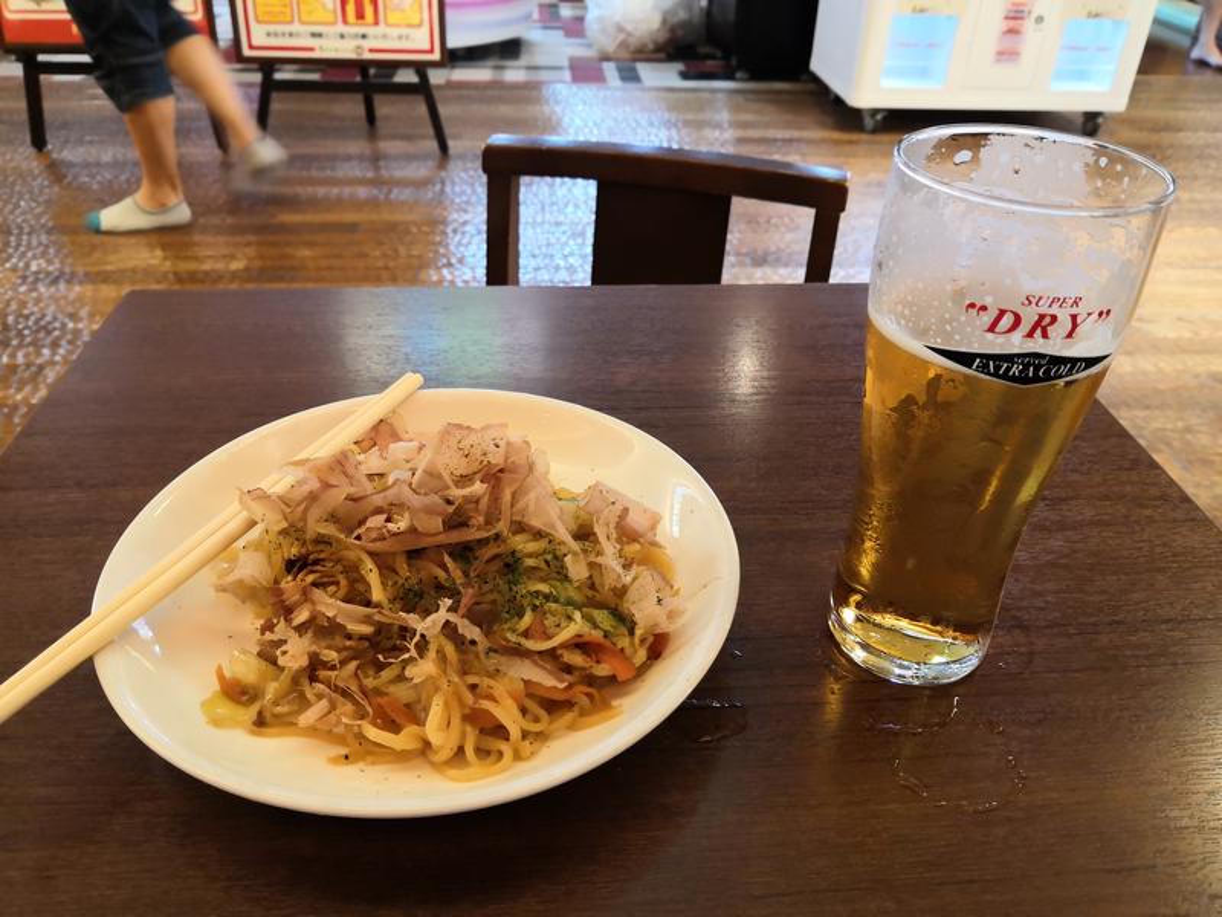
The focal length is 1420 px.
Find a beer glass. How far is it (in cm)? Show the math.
Pixel: (979, 372)
Edge pixels: (888, 674), (1053, 133)
Apparent span = √((1053 − 888)² + (674 − 133)²) = 566 px
Physical span ≈ 18.2 cm
Depth = focal length × physical span / apparent span = 1420 × 18.2 / 566 = 45.7 cm
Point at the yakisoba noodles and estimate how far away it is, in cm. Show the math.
Pixel: (442, 601)
Edge pixels: (217, 587), (675, 583)
Apparent span = √((675 − 217)² + (587 − 583)²) = 458 px
Physical span ≈ 15.7 cm
Depth = focal length × physical span / apparent span = 1420 × 15.7 / 458 = 48.7 cm
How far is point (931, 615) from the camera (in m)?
0.495
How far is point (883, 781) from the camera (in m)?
0.460
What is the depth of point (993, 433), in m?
0.456
